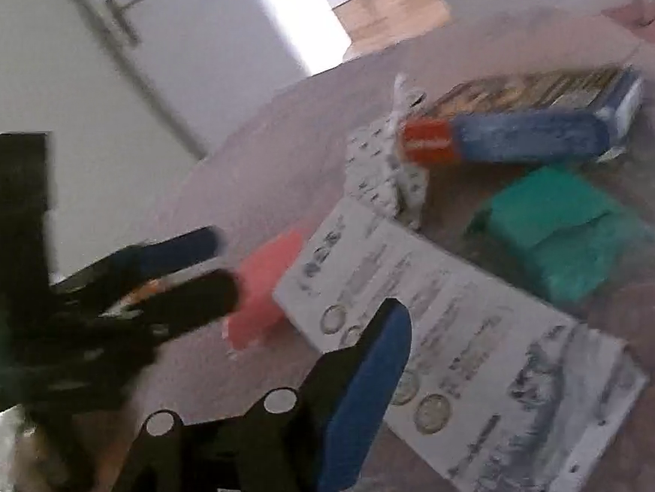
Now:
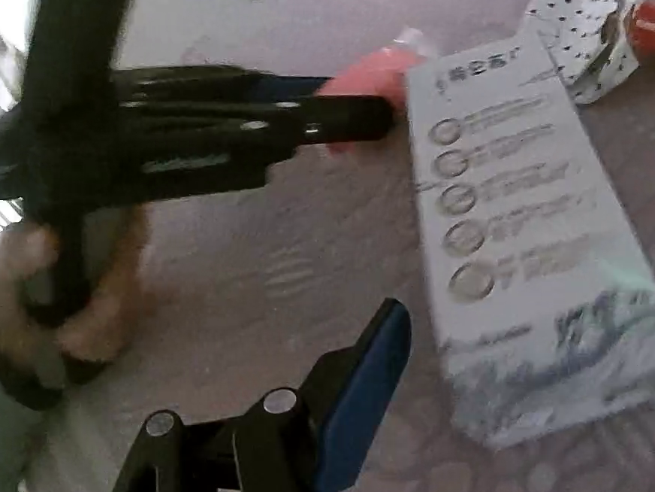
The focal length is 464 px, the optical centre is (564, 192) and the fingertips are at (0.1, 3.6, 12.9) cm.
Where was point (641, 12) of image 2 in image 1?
[407, 134]
